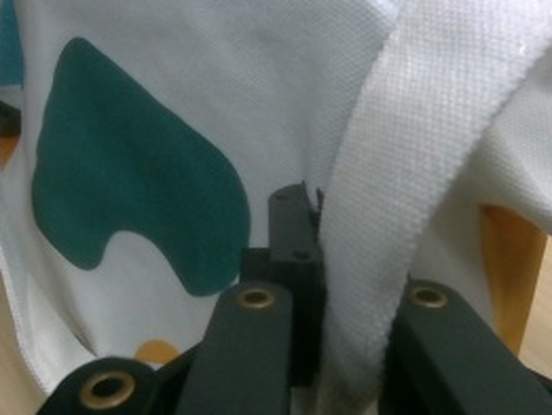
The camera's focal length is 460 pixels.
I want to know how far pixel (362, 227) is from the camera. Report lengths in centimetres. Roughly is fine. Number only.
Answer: 7
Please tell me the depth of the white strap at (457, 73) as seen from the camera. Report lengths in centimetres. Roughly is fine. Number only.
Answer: 6
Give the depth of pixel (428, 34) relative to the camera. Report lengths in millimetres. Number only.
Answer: 67
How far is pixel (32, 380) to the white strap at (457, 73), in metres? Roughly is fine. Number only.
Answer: 0.29
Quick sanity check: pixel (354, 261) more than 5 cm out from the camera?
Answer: Yes
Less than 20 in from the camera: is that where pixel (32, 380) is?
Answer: Yes
